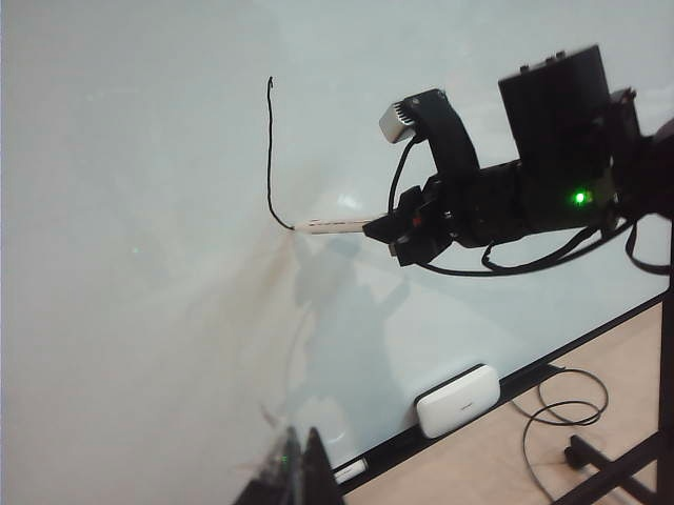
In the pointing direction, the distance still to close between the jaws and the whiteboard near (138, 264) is 13.3 inches.
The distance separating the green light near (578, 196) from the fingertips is 10.3 inches.
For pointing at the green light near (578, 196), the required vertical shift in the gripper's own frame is down.
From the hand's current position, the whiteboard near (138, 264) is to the left.
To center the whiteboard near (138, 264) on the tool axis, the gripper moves 7.8 inches to the left and 6.2 inches down.
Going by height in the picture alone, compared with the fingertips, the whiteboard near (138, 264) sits higher.
